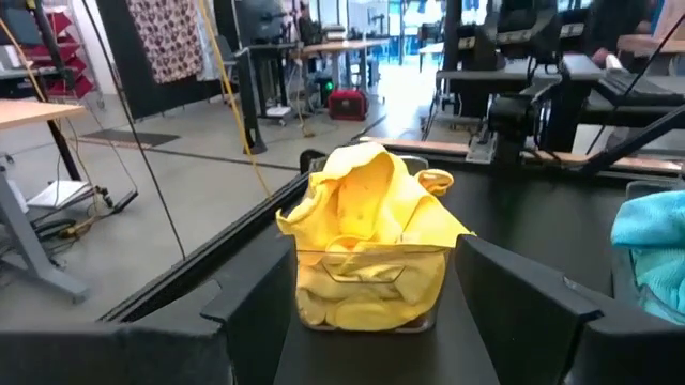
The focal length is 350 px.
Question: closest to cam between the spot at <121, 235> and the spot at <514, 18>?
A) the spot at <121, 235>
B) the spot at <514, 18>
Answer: B) the spot at <514, 18>

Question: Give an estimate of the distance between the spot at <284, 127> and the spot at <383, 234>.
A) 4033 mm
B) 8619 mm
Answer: A) 4033 mm

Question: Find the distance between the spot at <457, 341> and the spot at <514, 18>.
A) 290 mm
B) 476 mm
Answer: B) 476 mm

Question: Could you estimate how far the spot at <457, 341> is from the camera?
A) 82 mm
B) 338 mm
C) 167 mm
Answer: B) 338 mm

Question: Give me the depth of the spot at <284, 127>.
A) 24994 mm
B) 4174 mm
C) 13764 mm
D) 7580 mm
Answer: B) 4174 mm

